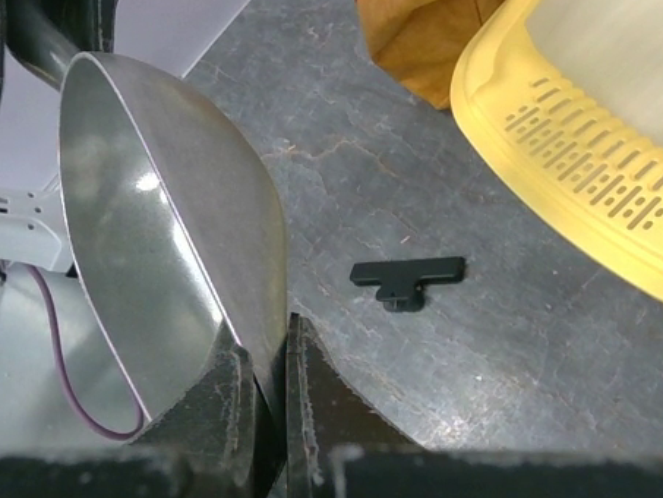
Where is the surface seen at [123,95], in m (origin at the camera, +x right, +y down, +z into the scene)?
(-0.048, -0.035, 0.142)

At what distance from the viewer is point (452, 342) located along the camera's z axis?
0.51 m

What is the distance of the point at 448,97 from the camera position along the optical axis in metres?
0.56

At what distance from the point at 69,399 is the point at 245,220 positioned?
0.68 meters

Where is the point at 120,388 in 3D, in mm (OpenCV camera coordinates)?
(-234, 155, 681)

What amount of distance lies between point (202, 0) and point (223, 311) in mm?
802

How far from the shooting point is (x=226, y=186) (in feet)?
0.45

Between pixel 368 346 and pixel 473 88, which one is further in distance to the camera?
pixel 368 346

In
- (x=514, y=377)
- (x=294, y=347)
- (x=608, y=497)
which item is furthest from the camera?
(x=514, y=377)

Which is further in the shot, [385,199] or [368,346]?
[385,199]

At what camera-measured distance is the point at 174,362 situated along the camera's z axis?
0.18 m

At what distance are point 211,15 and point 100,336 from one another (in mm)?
450

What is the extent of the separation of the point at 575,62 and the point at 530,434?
11.70 inches

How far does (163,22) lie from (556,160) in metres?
0.60

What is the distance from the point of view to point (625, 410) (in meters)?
0.43

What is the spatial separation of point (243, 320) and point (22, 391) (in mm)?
775

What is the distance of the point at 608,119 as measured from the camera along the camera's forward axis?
1.372 feet

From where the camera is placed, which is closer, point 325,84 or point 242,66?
point 325,84

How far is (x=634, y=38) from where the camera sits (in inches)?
20.10

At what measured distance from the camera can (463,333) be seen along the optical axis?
507mm

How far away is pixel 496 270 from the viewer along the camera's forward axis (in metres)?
0.51

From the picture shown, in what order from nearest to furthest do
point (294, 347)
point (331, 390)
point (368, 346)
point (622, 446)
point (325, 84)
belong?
1. point (331, 390)
2. point (294, 347)
3. point (622, 446)
4. point (368, 346)
5. point (325, 84)

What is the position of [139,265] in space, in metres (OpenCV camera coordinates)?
(-0.060, 0.005, 0.193)
